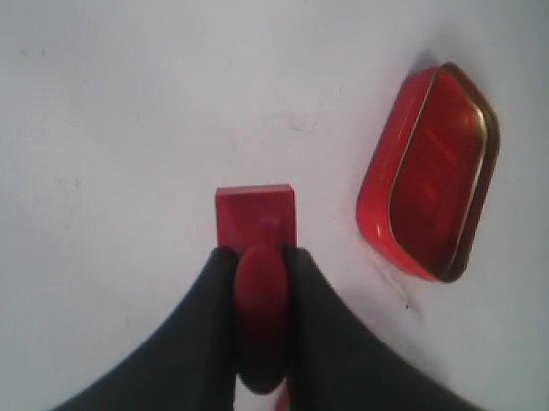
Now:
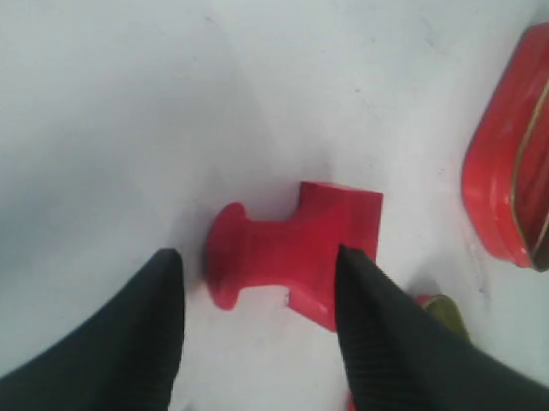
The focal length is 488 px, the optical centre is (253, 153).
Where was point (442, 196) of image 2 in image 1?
[338, 237]
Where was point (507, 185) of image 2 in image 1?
[385, 220]
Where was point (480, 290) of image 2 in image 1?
[406, 307]
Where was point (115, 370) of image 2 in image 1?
on the gripper
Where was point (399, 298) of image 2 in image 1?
on the gripper
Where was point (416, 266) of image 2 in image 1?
hidden
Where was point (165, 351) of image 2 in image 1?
on the gripper
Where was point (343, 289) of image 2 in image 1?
on the gripper
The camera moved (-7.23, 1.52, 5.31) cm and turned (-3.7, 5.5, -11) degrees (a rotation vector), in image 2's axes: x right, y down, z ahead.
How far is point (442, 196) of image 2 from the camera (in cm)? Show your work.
Match in image 1: (338, 237)
Lens distortion: small
Corrected for the turn = (338, 237) rotated by (3.7, -5.5, 11) degrees = (276, 214)
Shift in x = 276 - 442 = -166 px
Pixels from centre = 276 - 253 = 23 px
Depth = (focal length * move right - pixels from centre * move ahead) / shift = (488 * (-7.23) - 23 * 5.31) / (-166) = (-3528.24 - 122.13) / (-166) = -3650.37 / (-166) = 22.0 cm
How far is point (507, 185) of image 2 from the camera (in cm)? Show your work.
Match in image 1: (385, 220)
Lens distortion: small
Corrected for the turn = (385, 220) rotated by (3.7, -5.5, 11) degrees = (324, 206)
Shift in x = 324 - 507 = -183 px
Pixels from centre = 324 - 253 = 71 px
Depth = (focal length * move right - pixels from centre * move ahead) / shift = (488 * (-7.23) - 71 * 5.31) / (-183) = (-3528.24 - 377.01) / (-183) = -3905.25 / (-183) = 21.3 cm
